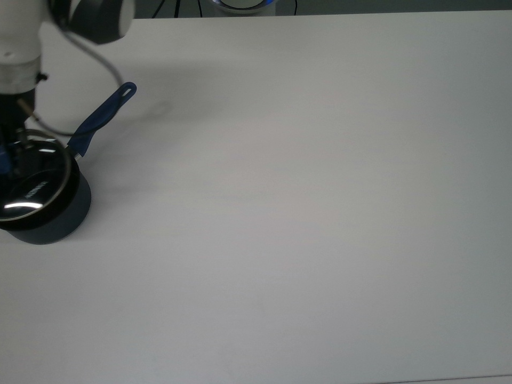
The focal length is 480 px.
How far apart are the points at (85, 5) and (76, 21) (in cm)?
2.7
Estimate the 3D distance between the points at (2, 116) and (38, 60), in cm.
9.5
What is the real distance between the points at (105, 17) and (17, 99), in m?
0.16
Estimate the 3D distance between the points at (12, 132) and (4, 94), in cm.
5.9
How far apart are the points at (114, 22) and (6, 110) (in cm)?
18.6
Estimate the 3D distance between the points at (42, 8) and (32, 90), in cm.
12.1
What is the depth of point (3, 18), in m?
0.53
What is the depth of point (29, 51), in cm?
58.7
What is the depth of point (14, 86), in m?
0.60
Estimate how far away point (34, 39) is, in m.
0.59
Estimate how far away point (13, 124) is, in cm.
65.1
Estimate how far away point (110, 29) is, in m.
0.62
